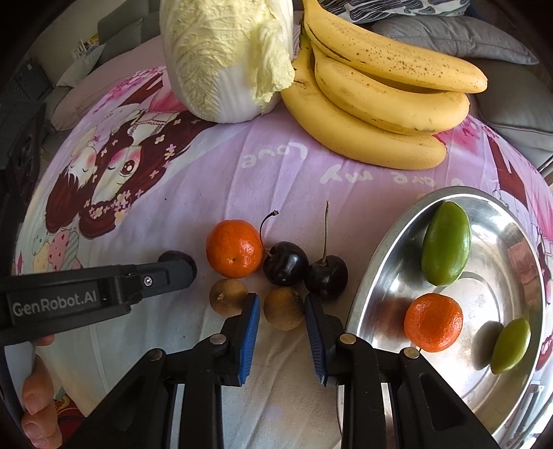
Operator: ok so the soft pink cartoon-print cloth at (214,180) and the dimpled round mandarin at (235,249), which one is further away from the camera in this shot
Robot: The soft pink cartoon-print cloth lies farther out.
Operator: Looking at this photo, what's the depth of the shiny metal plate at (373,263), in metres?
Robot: 0.106m, roughly.
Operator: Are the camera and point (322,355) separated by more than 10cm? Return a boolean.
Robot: False
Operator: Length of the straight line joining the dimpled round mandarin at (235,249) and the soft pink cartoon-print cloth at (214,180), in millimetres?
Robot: ~76mm
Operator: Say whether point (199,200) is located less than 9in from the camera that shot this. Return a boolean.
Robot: True
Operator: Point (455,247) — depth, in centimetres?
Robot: Looks like 9.9cm.
